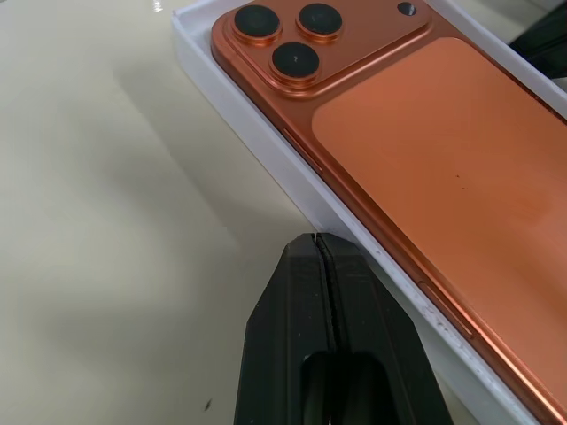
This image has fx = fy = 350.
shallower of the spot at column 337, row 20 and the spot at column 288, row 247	The spot at column 288, row 247.
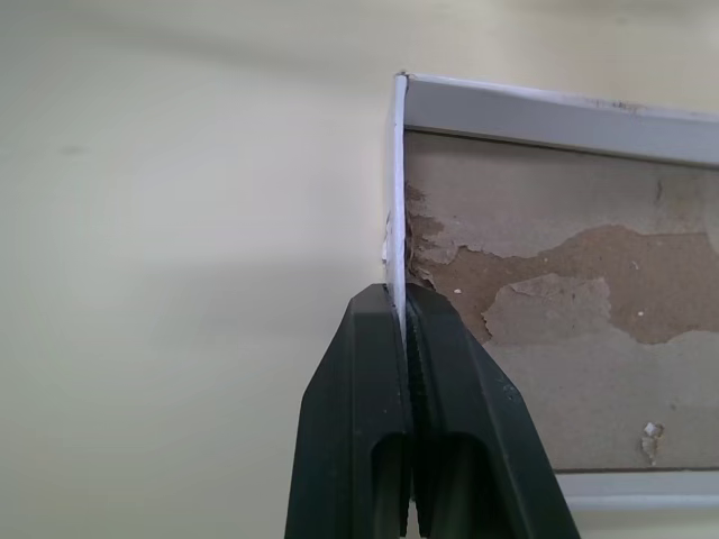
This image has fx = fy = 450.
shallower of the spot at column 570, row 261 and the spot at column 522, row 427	The spot at column 522, row 427.
